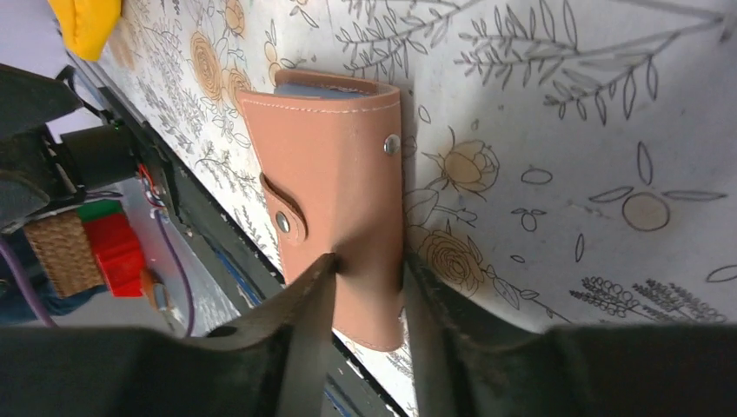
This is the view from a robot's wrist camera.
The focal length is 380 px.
Of the two, the spot at x=62, y=253 and the spot at x=279, y=22, the one nearest the camera is the spot at x=279, y=22.
The distance between the lens and the spot at x=348, y=293 is 15.3 cm.
The estimated depth of the spot at x=521, y=69 from the camera is 9.2 cm.
The z-distance from the camera to the spot at x=587, y=35 is 7.9 cm.
The range from the camera to the spot at x=534, y=218 is 10.5 cm.
